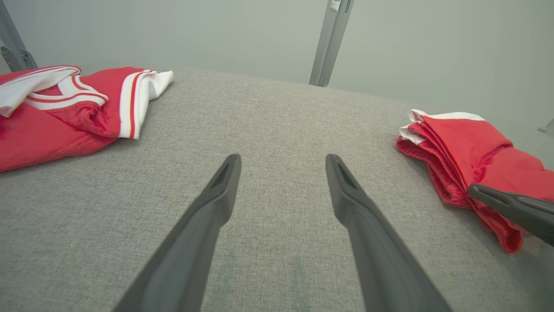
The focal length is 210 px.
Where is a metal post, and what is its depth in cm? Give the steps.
Location: (335, 21)
Endpoints: (319, 38), (340, 44)
Span in pixels = √((340 - 319)² + (44 - 38)²) = 22 px
Actual span ≈ 6.8 cm
Distance = focal length · actual span / span in pixels = 210 · 6.8 / 22 = 64.9 cm
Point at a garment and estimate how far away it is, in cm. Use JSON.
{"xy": [468, 154], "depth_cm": 21.3}
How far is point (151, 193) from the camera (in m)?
0.18
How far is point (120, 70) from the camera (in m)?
0.27
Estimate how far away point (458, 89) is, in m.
0.73
